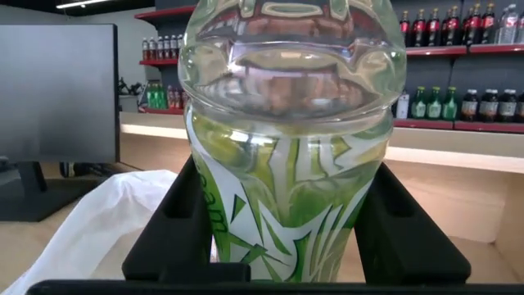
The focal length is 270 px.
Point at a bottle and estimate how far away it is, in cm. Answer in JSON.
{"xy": [470, 101], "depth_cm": 130.4}
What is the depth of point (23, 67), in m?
0.575
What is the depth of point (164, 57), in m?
1.585
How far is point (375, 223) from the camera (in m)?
0.083
